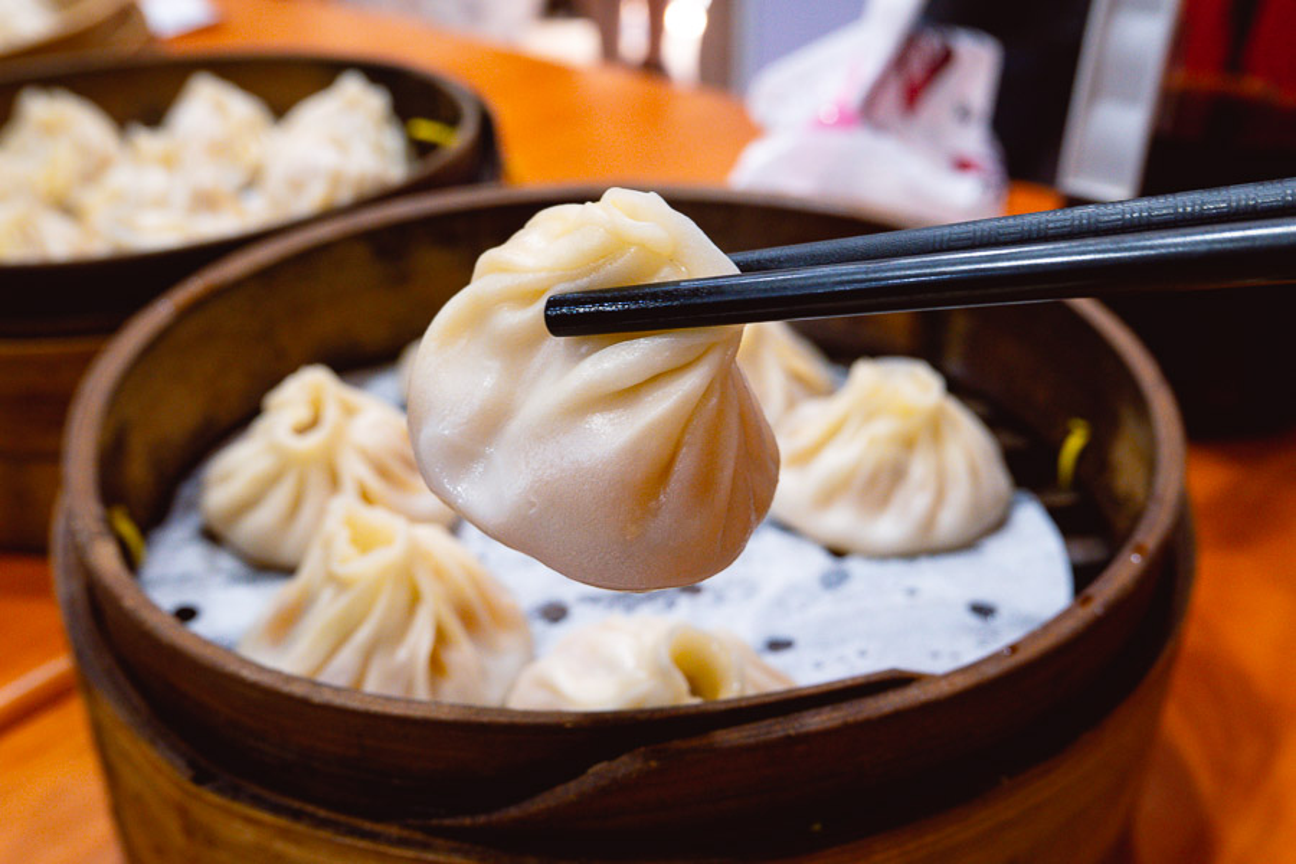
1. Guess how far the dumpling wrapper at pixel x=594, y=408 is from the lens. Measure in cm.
~21.1 cm.
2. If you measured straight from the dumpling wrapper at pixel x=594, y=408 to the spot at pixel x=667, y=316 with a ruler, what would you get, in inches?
~0.9 in.
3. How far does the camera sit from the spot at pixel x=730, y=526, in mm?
~216 mm.
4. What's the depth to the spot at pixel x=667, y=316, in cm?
~19.5 cm.
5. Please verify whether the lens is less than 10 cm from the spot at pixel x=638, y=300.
No.
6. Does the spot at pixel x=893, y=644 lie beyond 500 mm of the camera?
No.
